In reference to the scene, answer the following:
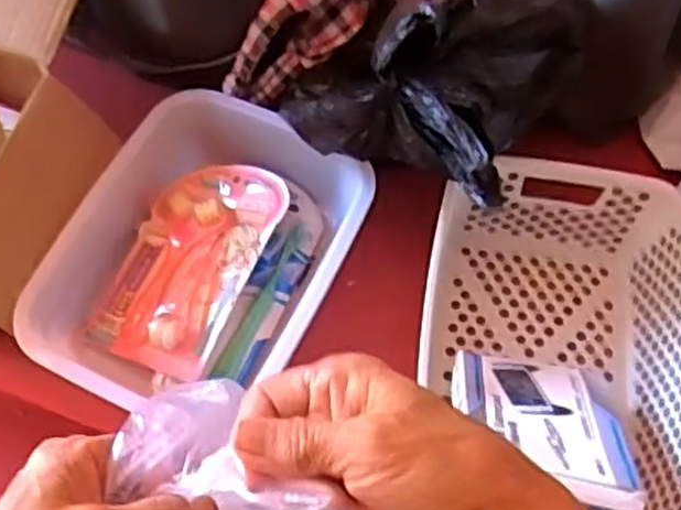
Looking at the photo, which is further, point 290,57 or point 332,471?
point 290,57

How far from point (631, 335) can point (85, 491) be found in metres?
0.516

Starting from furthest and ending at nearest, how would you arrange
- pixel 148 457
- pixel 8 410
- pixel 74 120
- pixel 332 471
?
pixel 8 410
pixel 74 120
pixel 148 457
pixel 332 471

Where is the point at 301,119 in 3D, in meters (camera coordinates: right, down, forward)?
(-0.033, -0.109, 0.645)

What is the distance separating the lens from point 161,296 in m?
0.656

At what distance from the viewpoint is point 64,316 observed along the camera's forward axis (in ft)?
2.094

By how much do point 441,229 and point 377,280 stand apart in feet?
0.309

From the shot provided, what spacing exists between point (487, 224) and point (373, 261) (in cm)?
11.1

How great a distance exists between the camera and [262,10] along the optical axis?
0.674m

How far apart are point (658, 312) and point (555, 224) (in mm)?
114

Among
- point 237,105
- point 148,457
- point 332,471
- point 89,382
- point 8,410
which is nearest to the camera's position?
point 332,471

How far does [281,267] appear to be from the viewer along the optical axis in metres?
0.687

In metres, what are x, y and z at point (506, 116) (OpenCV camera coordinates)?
(0.132, -0.110, 0.654)

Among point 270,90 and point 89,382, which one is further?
point 270,90

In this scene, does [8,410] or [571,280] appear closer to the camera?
[571,280]

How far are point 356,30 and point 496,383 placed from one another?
0.339 meters

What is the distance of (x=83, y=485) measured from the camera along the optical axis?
30.1cm

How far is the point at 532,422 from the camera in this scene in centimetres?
55.9

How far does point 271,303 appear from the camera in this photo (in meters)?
0.676

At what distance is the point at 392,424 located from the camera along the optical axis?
272 mm

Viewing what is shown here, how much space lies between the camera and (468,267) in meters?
0.720

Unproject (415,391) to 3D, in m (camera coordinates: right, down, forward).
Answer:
(0.027, 0.050, 0.287)

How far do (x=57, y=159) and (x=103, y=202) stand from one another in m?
0.055
